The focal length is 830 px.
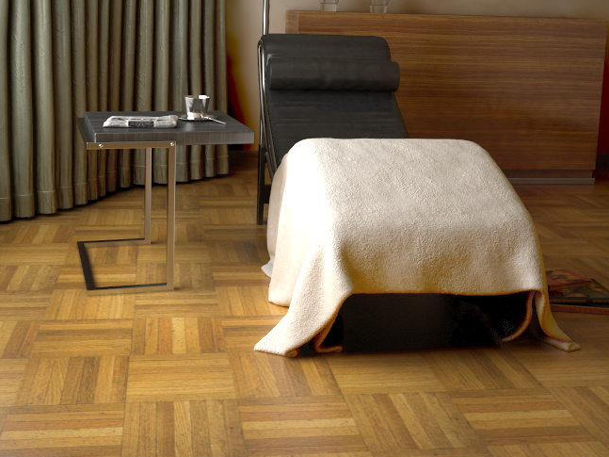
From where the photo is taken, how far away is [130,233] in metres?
3.36

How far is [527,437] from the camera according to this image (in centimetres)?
194

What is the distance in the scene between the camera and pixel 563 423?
2014 millimetres

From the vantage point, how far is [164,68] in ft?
13.1

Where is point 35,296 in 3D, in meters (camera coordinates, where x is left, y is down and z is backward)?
(0.85, 0.21, -2.64)

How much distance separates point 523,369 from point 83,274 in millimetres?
1437

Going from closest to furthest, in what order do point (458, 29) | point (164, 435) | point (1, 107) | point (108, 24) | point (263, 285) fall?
point (164, 435)
point (263, 285)
point (1, 107)
point (108, 24)
point (458, 29)

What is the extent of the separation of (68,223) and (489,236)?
1.88 m

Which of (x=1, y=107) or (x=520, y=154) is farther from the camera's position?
(x=520, y=154)

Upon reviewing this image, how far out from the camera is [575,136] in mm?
4532

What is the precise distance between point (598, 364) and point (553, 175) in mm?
2419

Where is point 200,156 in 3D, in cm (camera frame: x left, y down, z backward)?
(53, -37, -426)

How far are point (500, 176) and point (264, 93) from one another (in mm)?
1348

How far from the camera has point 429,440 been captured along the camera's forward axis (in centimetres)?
191

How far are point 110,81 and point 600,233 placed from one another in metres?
2.29

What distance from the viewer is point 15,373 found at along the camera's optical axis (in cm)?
212

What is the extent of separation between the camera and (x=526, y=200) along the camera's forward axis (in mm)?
4203

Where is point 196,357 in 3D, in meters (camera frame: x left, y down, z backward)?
(0.29, 0.34, -2.26)

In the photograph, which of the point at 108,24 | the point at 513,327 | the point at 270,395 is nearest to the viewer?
the point at 270,395

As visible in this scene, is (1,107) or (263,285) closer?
(263,285)

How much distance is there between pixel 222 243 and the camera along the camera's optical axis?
327 cm

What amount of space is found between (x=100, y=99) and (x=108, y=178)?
0.40 meters

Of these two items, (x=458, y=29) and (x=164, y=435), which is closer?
(x=164, y=435)
